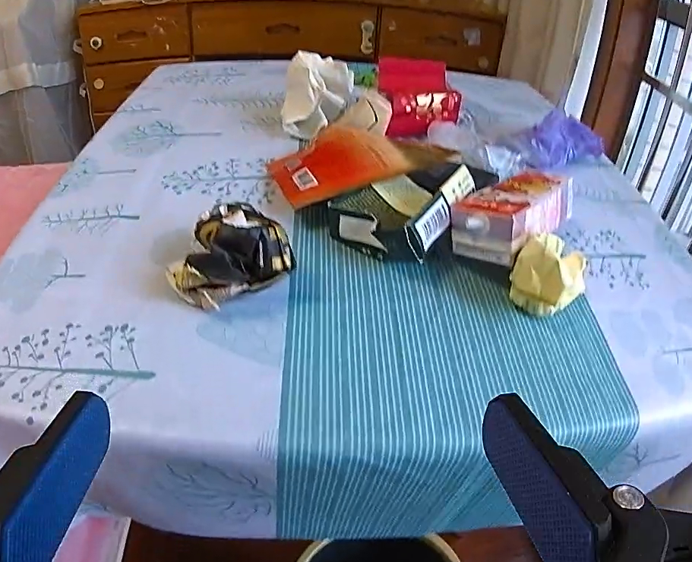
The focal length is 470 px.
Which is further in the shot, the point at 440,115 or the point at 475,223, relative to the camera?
the point at 440,115

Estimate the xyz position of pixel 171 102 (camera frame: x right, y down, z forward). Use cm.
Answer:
(-23.0, -23.9, 56.0)

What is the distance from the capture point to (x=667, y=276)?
1.176 feet

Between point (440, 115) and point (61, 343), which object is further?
point (440, 115)

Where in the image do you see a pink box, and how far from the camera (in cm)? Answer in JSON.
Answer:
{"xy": [511, 210], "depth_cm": 29.6}

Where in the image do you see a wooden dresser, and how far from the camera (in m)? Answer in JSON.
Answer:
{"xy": [291, 28], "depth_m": 1.072}

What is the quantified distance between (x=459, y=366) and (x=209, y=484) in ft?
0.531

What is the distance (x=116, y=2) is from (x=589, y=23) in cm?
115.6

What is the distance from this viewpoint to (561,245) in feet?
1.002

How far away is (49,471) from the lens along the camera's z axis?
6.8 centimetres

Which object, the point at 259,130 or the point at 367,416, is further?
the point at 259,130

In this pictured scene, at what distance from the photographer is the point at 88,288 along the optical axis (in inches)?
11.51

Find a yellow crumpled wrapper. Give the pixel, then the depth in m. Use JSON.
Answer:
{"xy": [547, 273], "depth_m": 0.283}

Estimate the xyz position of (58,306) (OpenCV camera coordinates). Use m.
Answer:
(-0.196, 0.019, 0.275)

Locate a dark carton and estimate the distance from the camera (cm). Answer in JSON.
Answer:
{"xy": [397, 214], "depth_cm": 32.6}

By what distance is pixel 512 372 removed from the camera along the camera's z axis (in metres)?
0.271

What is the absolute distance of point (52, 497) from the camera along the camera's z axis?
68mm

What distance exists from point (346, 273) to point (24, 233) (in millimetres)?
276

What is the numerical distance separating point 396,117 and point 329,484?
0.371 metres

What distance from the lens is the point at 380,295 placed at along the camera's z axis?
313mm

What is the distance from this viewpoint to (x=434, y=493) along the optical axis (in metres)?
0.259

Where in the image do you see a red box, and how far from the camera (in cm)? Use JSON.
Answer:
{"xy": [416, 96], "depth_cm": 47.8}

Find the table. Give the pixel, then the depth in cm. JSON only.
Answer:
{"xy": [374, 381], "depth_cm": 26.0}
